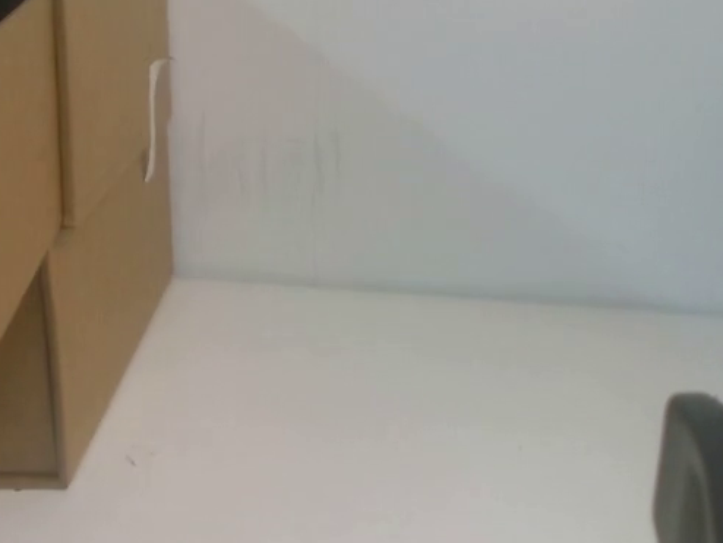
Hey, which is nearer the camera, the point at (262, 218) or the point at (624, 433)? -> the point at (624, 433)
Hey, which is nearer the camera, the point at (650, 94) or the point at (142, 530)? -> the point at (142, 530)
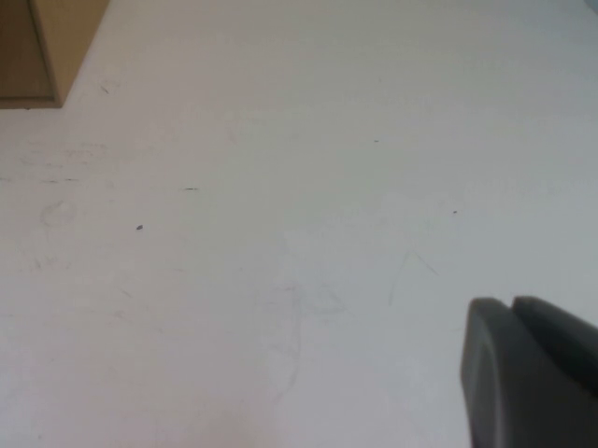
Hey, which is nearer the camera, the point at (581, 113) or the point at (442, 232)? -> the point at (442, 232)
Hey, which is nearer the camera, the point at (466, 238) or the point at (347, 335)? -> the point at (347, 335)
